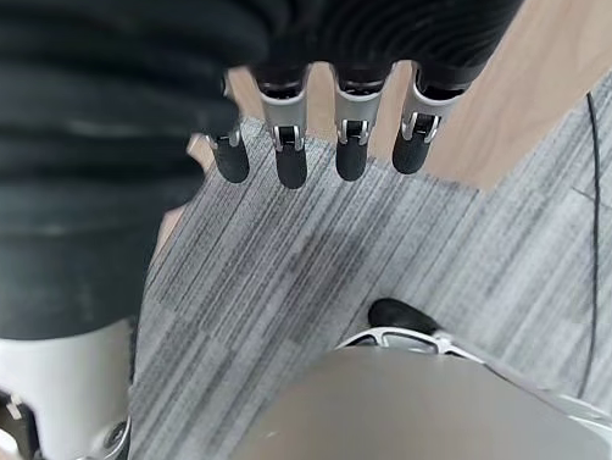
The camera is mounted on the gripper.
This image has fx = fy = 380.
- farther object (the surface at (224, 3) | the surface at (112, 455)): The surface at (112, 455).
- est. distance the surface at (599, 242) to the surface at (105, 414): 69 centimeters.
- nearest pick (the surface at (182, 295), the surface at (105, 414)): The surface at (105, 414).
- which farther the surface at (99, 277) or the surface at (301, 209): The surface at (301, 209).
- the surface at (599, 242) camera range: 59 centimeters.
